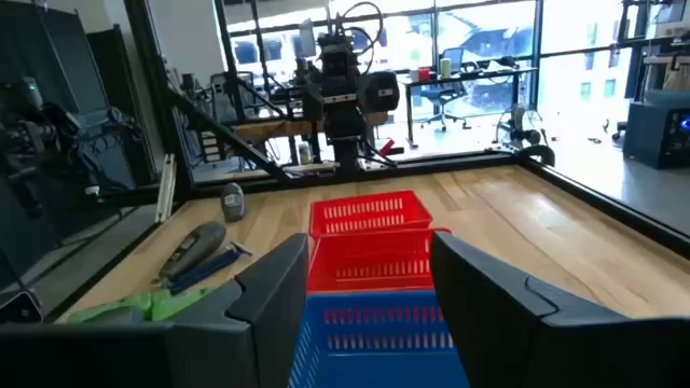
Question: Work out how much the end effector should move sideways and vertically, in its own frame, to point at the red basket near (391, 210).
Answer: right: 6.3 cm, then down: 15.4 cm

